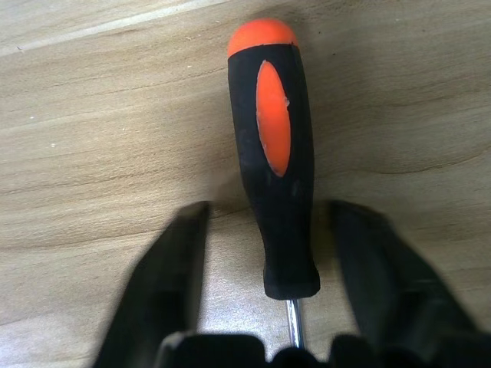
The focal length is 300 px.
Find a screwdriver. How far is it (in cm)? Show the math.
Position in the image: (275, 153)
Edge pixels: (244, 187), (313, 179)
Size in pixels = √((313 − 244)² + (187 − 179)²) = 69 px
True size ≈ 2.2 cm
Distance = focal length × true size ÷ size in pixels = 300 × 2.2 ÷ 69 = 9.6 cm
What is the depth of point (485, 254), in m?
0.106
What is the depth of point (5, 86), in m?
0.124
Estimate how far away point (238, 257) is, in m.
0.114
